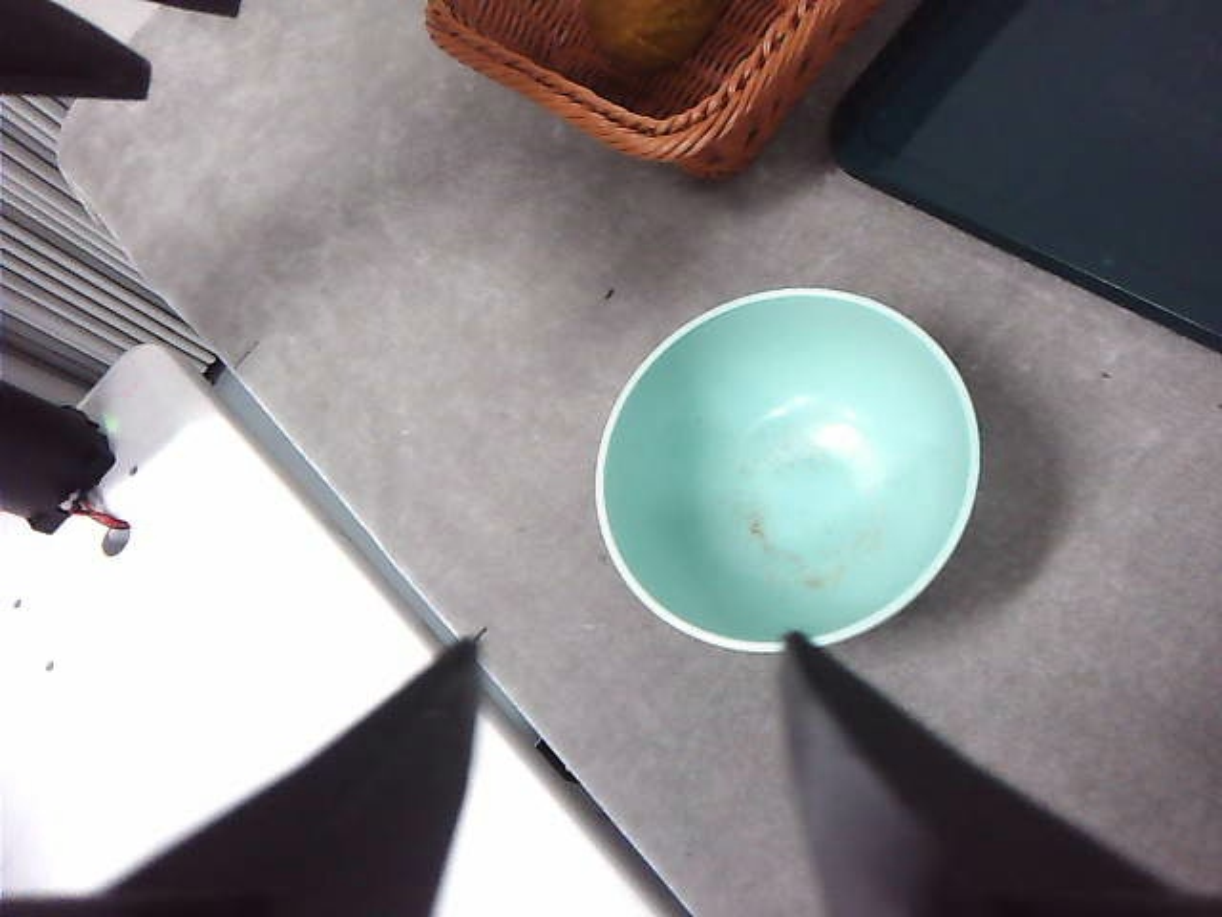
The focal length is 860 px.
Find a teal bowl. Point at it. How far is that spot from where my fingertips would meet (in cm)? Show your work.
Where the fingertips would meet: pixel (632, 662), depth ≈ 12.3 cm
Teal bowl: pixel (791, 449), depth ≈ 32.4 cm
Forward = object depth - fingertip depth = 32.4 - 12.3 = 20.1 cm
Right of the fingertips ≈ 6.1 cm
Down from the fingertips ≈ -3.2 cm
Distance = √(forward² + right² + down²) = √(20.1² + 6.1² + (-3.2)²) = 21.2 cm
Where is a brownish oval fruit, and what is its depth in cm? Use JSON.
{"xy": [646, 37], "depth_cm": 37.7}
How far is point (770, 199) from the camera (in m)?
0.37
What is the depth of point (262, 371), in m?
0.46
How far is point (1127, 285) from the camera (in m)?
0.29
